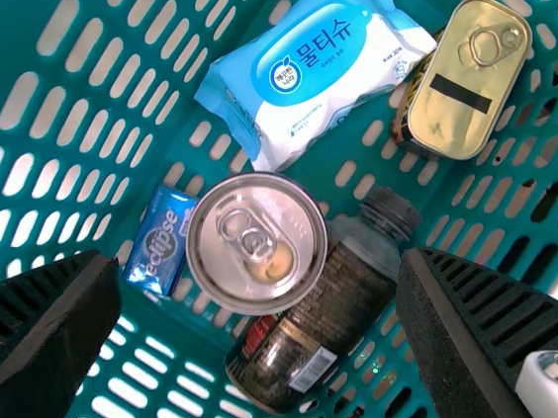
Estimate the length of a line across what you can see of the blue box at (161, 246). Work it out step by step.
Physical size ≈ 7.3 cm
Edges: (145, 289), (182, 193)
Size in pixels = √((182 - 145)² + (289 - 193)²) = 103 px
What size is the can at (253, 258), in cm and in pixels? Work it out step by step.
Physical size ≈ 5.4 cm
Edges: (243, 312), (271, 174)
Size in pixels = √((271 - 243)² + (312 - 174)²) = 141 px
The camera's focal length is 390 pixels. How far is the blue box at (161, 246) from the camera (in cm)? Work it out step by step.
Distance from the camera = focal length × physical size / size in pixels = 390 × 7.3 / 103 = 27.6 cm
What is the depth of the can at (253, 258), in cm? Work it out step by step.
Distance from the camera = focal length × physical size / size in pixels = 390 × 5.4 / 141 = 14.9 cm
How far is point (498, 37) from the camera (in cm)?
24.5
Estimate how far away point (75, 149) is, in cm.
20.1
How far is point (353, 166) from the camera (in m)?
0.297
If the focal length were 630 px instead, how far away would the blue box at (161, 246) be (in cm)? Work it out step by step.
Distance from the camera = focal length × physical size / size in pixels = 630 × 7.3 / 103 = 44.7 cm
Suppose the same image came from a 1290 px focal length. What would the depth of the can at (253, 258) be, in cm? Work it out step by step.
Distance from the camera = focal length × physical size / size in pixels = 1290 × 5.4 / 141 = 49.4 cm
